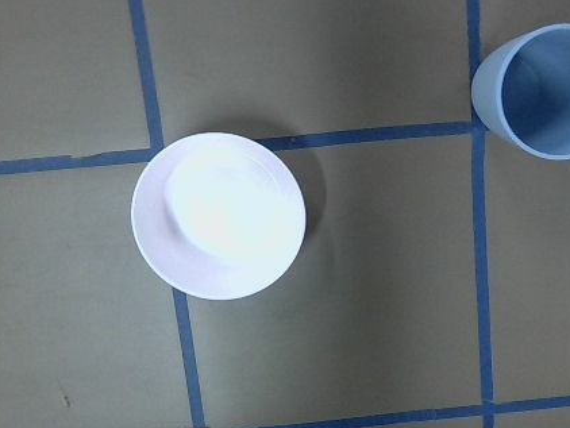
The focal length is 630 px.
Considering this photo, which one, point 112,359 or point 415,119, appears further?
point 112,359

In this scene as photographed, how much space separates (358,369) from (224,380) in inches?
4.27

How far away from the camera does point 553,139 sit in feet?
1.339

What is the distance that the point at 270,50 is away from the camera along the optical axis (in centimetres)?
45.9

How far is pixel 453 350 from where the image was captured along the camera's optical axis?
1.637 ft

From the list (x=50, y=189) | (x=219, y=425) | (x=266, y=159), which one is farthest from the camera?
(x=219, y=425)

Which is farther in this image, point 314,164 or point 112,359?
point 112,359

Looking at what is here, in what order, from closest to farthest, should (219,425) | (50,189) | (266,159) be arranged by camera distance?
(266,159) → (50,189) → (219,425)

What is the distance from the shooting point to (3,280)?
0.504m

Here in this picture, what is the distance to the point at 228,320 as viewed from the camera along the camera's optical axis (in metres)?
0.502

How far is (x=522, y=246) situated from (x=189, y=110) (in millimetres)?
276

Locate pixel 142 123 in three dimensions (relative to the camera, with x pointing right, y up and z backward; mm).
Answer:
(-104, 67, -474)

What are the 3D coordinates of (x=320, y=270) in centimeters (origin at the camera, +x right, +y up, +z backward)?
(2.8, -4.4, -49.0)

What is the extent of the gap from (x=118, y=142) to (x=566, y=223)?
349 mm

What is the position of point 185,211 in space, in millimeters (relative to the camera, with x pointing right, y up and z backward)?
(-74, 2, -482)

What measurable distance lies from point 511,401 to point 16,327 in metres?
0.402

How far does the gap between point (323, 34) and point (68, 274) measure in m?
0.267

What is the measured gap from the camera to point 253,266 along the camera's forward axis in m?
0.474

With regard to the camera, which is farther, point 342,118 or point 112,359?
point 112,359

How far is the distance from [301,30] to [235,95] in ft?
0.221

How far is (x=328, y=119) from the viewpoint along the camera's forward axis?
0.466m

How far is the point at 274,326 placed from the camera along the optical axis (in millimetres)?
501

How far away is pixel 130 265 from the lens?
497 millimetres
